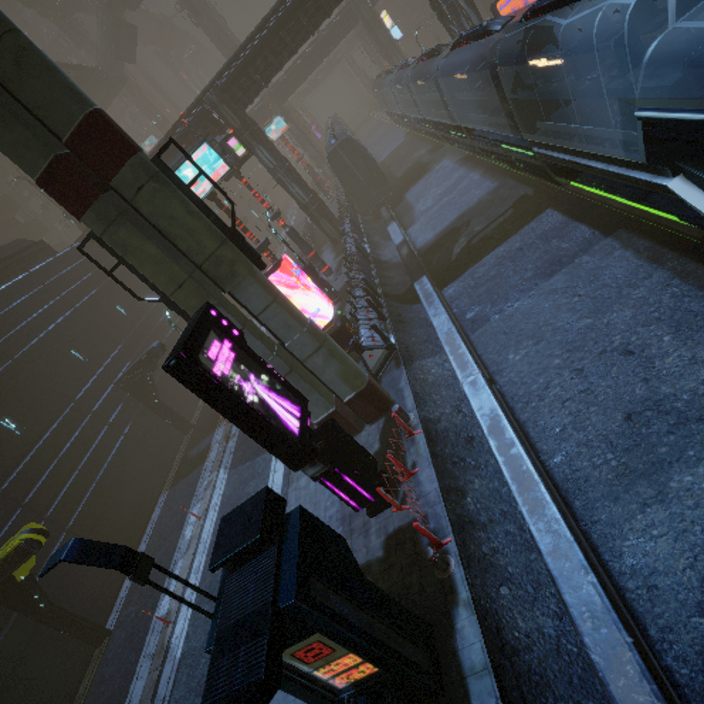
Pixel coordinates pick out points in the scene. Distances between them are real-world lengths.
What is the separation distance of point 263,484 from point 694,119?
568 inches

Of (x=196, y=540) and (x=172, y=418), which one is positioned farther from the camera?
(x=172, y=418)

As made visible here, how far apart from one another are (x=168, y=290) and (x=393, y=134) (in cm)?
5305

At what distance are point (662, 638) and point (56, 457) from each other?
850 inches

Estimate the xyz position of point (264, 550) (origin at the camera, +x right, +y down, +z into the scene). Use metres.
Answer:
(-1.30, 2.95, 6.56)

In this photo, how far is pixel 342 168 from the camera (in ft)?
103

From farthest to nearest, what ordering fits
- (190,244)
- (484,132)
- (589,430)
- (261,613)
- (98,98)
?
(98,98)
(484,132)
(190,244)
(589,430)
(261,613)

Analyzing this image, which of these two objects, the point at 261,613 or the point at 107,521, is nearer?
the point at 261,613

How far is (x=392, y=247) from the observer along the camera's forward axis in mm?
27015

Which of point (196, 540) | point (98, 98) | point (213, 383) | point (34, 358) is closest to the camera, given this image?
point (213, 383)

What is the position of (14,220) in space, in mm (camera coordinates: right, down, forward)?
(-33042, -12731, 44067)

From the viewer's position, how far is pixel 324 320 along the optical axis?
1904cm

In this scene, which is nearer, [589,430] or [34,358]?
[589,430]

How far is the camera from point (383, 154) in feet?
171

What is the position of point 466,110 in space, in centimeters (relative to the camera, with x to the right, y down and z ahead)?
(519, -1104, 2154)

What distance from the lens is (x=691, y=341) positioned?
9705 millimetres

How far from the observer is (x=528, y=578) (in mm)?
8253

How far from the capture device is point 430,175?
32578 millimetres

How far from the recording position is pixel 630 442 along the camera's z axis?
9.03 metres

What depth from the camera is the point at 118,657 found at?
1425 centimetres

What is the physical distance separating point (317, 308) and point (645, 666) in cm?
1755

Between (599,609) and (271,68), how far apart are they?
98.9 feet

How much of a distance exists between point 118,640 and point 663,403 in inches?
702
